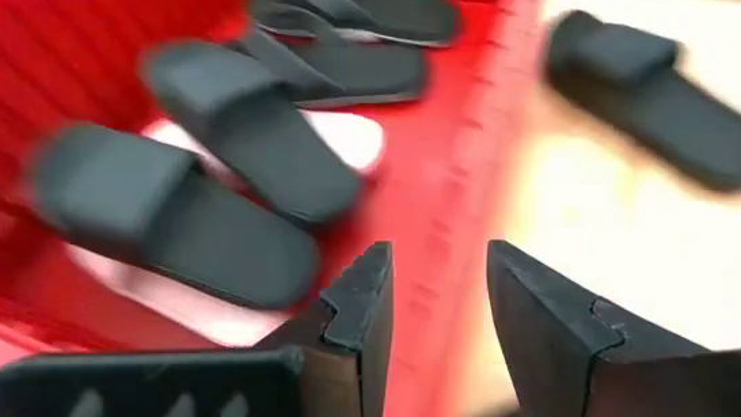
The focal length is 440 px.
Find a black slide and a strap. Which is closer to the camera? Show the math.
Black slide: pixel (129, 200), depth ≈ 31.2 cm
Strap: pixel (620, 53), depth ≈ 42.0 cm
Compare the depths: 31.2 < 42.0
Closer: black slide
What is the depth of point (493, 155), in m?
0.217
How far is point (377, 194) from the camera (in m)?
0.436
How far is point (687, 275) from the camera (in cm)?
37.8
